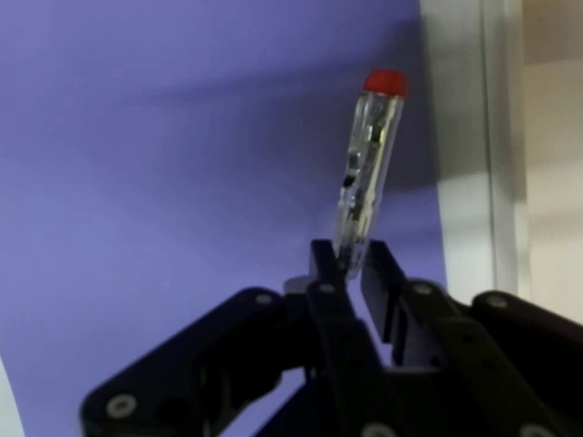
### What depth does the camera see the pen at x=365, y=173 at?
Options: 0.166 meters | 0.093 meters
0.166 meters

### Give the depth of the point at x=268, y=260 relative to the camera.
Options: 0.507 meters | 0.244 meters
0.244 meters

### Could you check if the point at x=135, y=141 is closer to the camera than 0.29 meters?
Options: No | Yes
Yes

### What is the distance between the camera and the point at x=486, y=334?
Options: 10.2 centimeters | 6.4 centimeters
10.2 centimeters

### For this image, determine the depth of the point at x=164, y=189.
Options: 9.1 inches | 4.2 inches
9.1 inches

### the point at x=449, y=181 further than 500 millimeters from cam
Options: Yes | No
No

